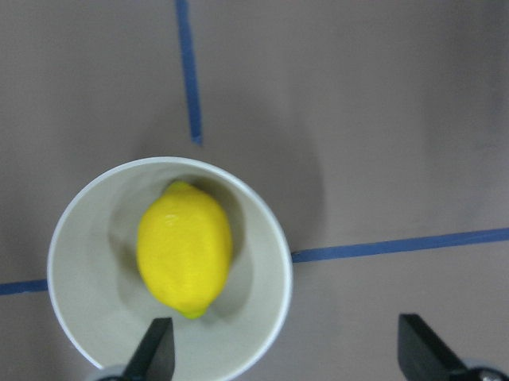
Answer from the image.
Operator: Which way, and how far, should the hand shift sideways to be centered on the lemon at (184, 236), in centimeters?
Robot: 5.7 left
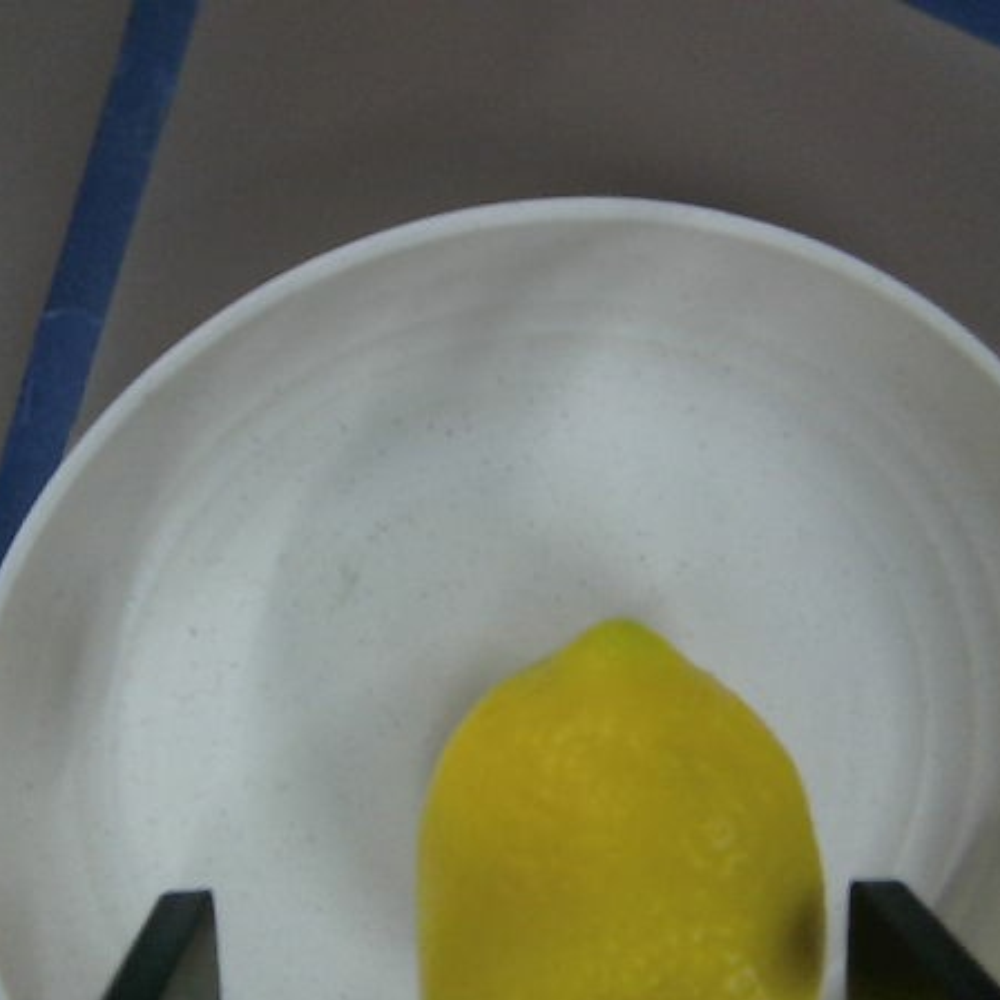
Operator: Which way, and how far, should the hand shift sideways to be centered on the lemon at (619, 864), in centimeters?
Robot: 1.1 right
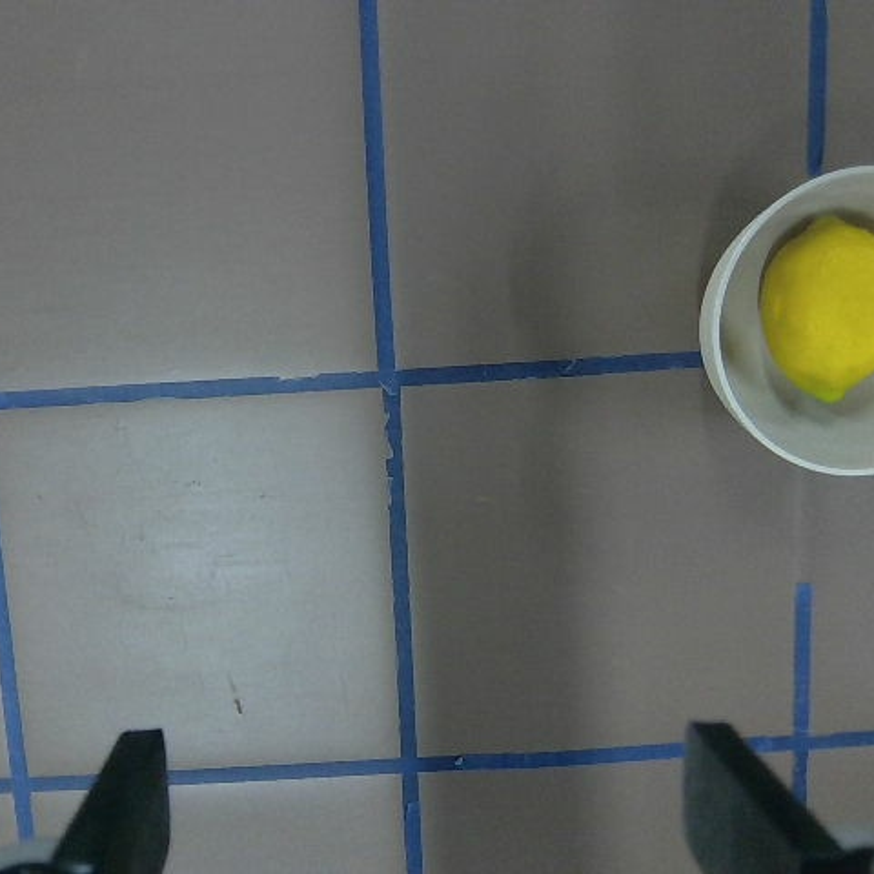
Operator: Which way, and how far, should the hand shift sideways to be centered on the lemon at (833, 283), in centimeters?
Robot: 22.4 right
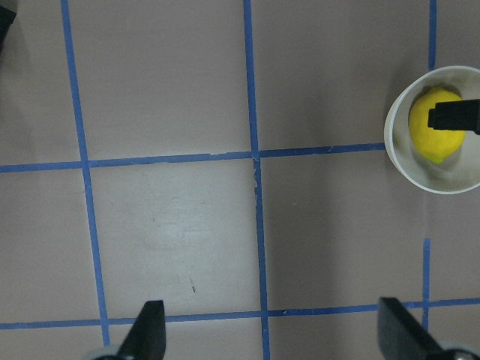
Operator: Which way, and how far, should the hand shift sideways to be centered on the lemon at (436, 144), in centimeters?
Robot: 22.5 right
